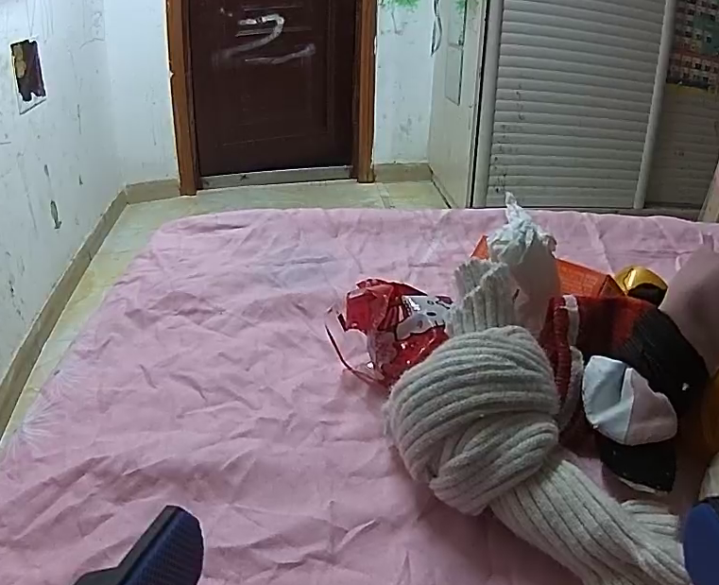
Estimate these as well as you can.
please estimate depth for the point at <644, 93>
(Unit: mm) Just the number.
1987

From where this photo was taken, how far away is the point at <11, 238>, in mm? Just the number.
1443

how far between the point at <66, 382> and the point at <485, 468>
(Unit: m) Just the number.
0.206

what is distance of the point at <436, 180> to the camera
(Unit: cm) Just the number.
260.9

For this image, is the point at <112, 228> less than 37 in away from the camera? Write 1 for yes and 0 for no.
0

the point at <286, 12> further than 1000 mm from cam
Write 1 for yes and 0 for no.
1

